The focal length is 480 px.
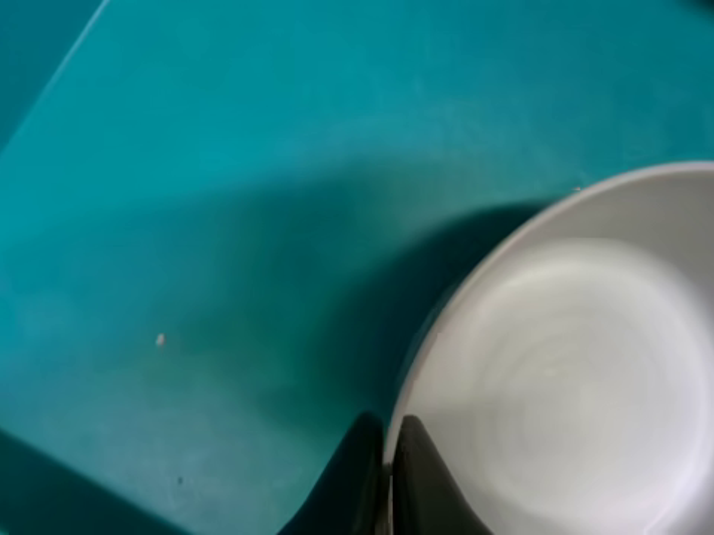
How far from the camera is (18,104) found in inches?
4.76

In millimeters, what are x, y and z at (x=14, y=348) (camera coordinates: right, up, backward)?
(-87, -21, -127)

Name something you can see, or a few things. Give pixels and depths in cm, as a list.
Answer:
- grey bowl (613, 388): 12.2 cm

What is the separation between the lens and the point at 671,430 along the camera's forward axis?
12.2cm

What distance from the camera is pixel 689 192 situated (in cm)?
10.3

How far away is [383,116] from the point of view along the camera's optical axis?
127 millimetres

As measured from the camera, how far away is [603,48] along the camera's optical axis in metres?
0.128

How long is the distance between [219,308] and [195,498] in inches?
2.03

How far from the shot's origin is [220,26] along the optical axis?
0.407 ft

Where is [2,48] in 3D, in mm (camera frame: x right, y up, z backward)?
(-80, 50, -113)

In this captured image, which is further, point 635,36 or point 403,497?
point 635,36

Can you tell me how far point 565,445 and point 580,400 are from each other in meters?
0.012

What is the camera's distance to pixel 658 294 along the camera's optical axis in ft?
0.393

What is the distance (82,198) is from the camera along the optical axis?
0.125 metres

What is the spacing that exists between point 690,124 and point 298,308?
4.78 inches

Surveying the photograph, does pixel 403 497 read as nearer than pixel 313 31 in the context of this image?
Yes

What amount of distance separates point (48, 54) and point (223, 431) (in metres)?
0.104
